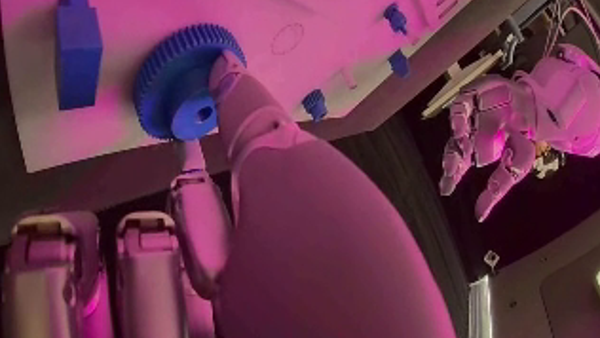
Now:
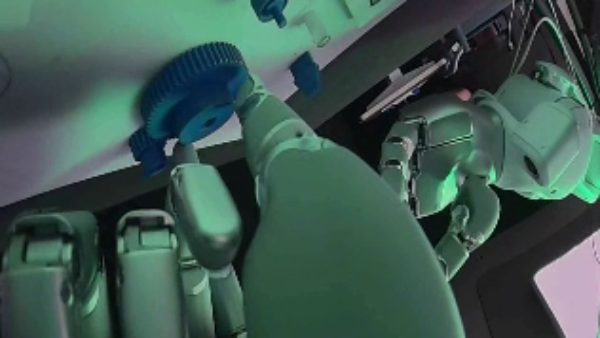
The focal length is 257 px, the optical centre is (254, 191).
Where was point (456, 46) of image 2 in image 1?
[511, 37]
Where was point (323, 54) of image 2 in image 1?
[410, 49]
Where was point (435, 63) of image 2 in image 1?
[493, 55]
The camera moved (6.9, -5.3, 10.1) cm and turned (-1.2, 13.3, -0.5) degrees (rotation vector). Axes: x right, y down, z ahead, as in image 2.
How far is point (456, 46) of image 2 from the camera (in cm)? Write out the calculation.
In image 1: (511, 37)
Lens distortion: too large to triangulate
Estimated depth ≈ 96.6 cm
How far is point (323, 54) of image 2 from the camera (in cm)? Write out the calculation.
In image 1: (410, 49)
Lens distortion: too large to triangulate
Estimated depth ≈ 21.6 cm
